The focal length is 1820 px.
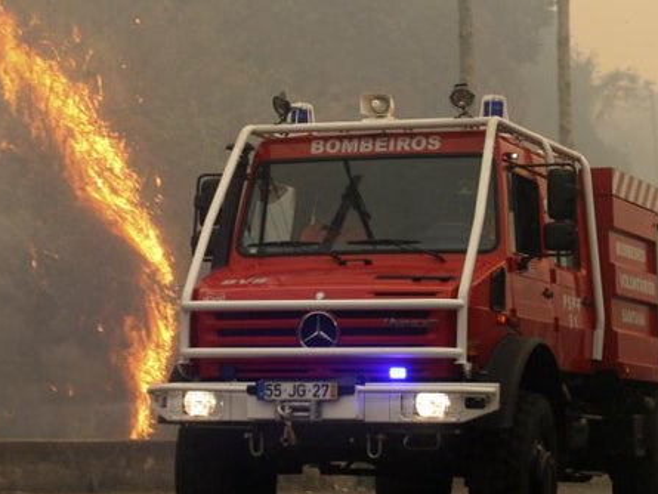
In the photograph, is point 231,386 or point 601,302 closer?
point 231,386

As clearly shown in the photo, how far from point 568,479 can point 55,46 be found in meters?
43.2

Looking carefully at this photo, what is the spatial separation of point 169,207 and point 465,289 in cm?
4939

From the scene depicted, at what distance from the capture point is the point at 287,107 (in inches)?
523

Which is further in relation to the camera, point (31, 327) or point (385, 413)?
point (31, 327)

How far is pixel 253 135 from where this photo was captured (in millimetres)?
13288

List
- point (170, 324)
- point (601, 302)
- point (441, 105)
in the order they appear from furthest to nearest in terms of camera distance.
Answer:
point (441, 105) → point (170, 324) → point (601, 302)

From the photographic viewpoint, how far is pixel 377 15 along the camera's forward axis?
74064 mm

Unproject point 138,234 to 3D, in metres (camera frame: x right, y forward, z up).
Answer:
(-5.30, 50.36, 0.35)

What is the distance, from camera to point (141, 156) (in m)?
59.3

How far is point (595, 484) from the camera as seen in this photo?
2654cm

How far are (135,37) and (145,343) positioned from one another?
15.1 m

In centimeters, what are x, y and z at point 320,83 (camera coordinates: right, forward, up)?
(-35, 7040, 631)

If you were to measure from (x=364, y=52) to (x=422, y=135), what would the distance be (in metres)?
60.4

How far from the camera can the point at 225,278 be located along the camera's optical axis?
12330 millimetres

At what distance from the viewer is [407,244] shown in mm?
12305

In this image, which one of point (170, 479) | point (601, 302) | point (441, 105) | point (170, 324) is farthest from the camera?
point (441, 105)

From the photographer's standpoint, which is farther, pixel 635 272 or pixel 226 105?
pixel 226 105

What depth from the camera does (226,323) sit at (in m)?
11.8

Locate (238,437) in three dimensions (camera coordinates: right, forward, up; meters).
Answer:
(-0.60, 12.10, -1.27)

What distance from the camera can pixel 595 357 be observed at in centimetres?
1398

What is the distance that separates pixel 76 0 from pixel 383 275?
1975 inches

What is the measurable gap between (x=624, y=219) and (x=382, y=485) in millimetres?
3036
